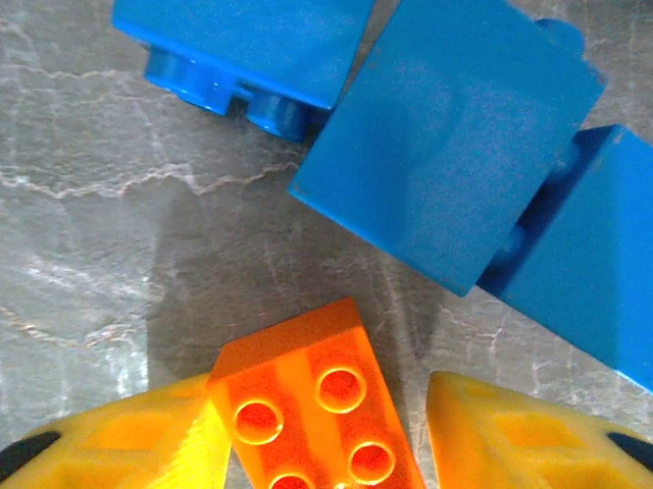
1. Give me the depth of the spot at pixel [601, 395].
10.0 cm.
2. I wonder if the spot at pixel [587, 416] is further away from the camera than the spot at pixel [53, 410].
No.
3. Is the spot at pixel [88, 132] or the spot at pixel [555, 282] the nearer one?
The spot at pixel [555, 282].
